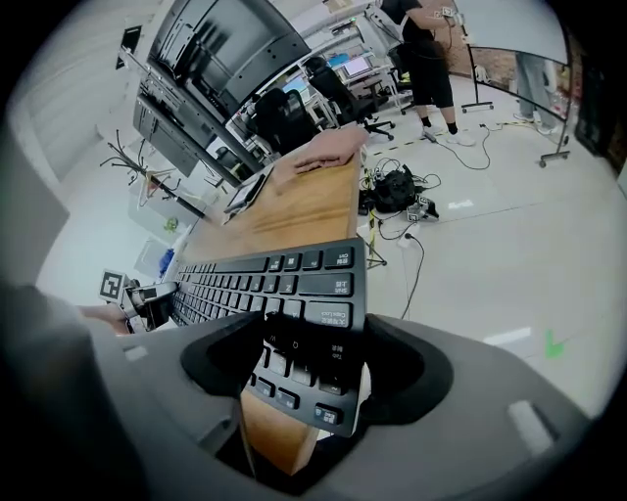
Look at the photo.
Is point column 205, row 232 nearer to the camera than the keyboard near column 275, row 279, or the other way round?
the keyboard near column 275, row 279
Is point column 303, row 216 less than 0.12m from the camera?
no
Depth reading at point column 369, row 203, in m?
1.020m
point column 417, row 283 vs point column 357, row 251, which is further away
point column 417, row 283
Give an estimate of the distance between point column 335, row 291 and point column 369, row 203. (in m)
1.057m
